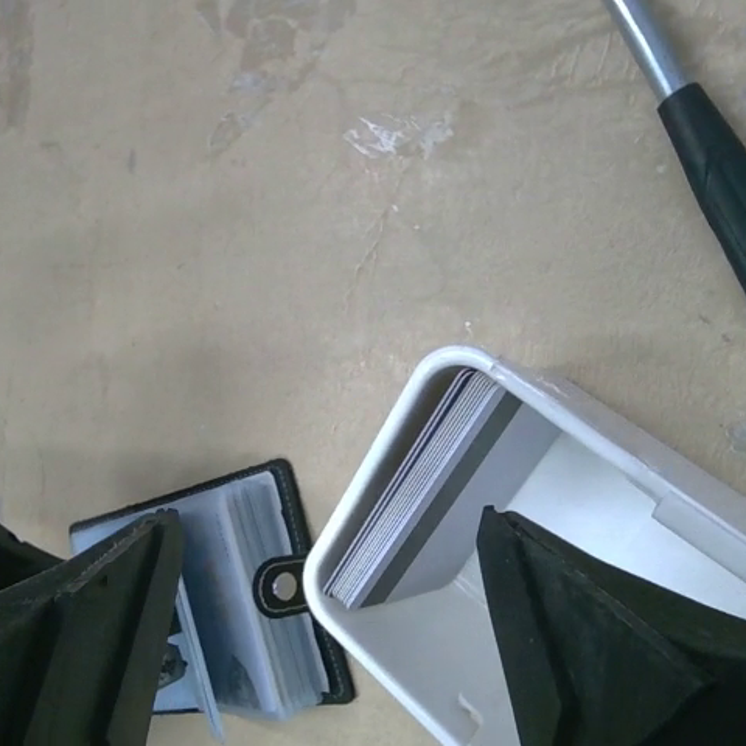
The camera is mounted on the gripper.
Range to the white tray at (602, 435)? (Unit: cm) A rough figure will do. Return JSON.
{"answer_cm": 16}
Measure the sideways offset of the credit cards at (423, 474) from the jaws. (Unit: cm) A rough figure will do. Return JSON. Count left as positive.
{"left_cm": -3}
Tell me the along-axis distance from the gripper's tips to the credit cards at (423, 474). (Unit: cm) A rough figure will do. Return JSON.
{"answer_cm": 4}
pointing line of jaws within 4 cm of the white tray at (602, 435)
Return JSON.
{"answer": false}
